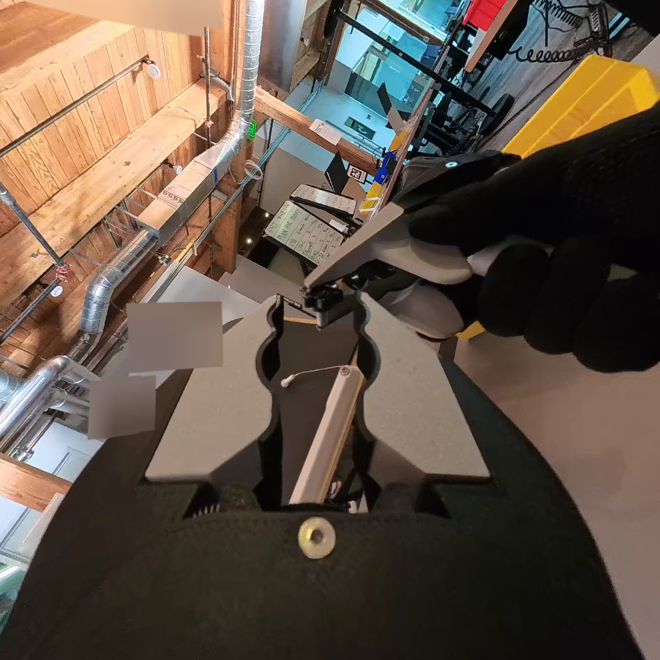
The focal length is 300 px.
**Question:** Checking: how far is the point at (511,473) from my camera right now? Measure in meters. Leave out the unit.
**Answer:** 0.064

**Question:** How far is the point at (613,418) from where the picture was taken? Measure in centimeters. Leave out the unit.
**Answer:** 24.5

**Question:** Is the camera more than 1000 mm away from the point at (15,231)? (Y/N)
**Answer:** Y

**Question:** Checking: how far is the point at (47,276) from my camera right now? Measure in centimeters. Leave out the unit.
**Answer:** 306.5

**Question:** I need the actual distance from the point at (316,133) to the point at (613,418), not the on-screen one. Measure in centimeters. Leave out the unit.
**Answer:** 481.9

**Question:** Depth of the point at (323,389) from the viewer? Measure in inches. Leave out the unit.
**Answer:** 14.0

